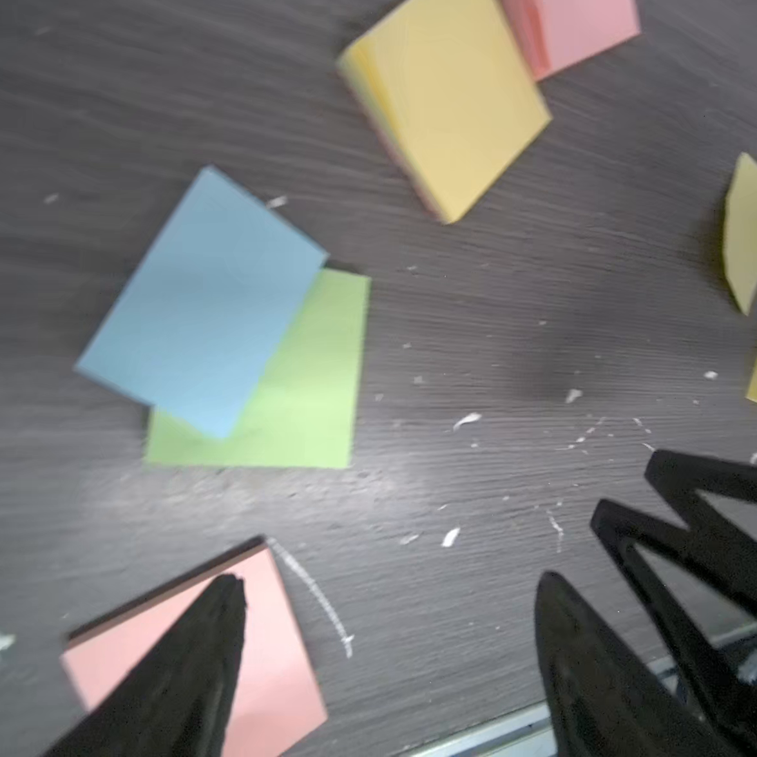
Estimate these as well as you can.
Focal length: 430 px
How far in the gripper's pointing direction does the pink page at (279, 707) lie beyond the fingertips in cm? roughly 3.8 centimeters
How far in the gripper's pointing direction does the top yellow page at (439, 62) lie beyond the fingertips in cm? roughly 14.6 centimeters
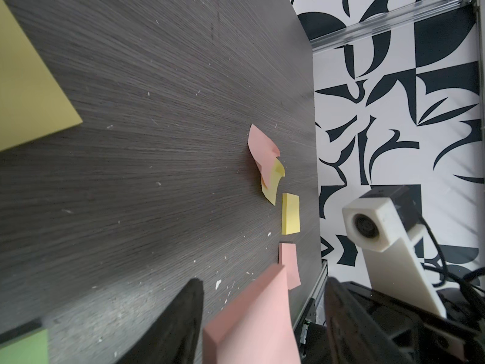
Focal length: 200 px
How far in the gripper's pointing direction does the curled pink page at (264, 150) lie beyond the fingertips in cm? roughly 24.4 centimeters
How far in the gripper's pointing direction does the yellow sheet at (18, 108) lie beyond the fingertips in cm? roughly 3.8 centimeters
